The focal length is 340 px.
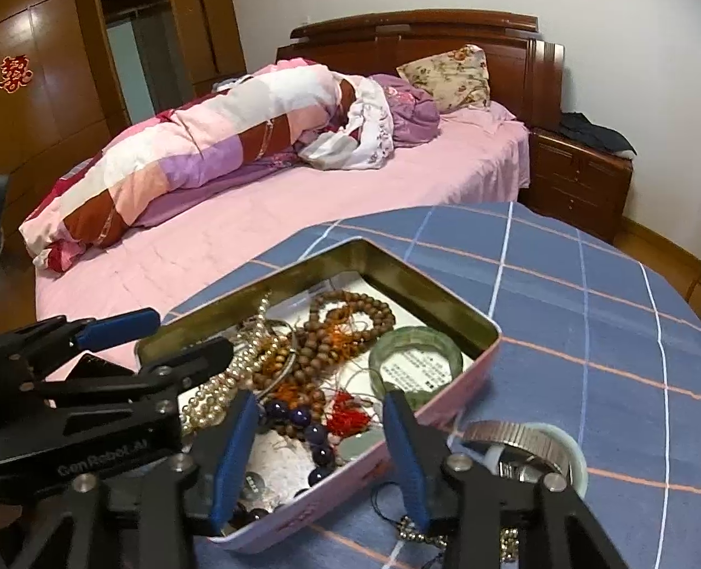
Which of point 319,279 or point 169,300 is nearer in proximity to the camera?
point 319,279

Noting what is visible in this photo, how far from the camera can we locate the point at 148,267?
0.625m

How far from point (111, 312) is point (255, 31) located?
9.784 ft

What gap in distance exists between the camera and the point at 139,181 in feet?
2.332

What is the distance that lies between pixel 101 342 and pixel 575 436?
0.306 metres

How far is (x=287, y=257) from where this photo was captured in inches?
12.84

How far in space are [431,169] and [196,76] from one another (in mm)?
2509

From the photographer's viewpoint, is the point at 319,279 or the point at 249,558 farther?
the point at 319,279

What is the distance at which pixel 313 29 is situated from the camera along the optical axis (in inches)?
74.69

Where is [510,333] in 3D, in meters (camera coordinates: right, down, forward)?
(0.128, 0.036, 0.244)

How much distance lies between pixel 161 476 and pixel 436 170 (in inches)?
38.11

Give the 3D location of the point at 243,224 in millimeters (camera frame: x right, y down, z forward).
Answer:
(-235, -135, 711)

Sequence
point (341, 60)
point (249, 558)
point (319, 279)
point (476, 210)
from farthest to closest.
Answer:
point (341, 60) > point (476, 210) > point (319, 279) > point (249, 558)

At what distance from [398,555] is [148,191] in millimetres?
902

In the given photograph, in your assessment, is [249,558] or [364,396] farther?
[364,396]

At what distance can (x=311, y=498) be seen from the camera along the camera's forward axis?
0.408ft

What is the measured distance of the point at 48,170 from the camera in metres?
1.617

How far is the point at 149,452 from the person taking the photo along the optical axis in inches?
3.48

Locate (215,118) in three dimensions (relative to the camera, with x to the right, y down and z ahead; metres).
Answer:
(-0.356, -0.469, 0.791)

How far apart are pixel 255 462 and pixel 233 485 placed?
0.117 m

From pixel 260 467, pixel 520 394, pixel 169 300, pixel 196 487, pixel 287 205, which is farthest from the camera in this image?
pixel 287 205

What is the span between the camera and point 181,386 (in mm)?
123

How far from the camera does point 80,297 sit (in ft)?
1.900
